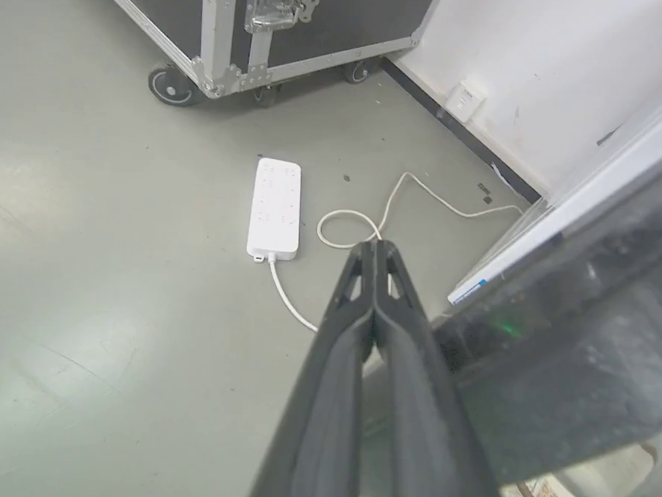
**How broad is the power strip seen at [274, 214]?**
The power strip seen at [274, 214] is roughly 3.8 inches across.

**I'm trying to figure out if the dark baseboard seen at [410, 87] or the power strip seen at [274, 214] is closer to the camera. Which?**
Of the dark baseboard seen at [410, 87] and the power strip seen at [274, 214], the camera is closer to the power strip.

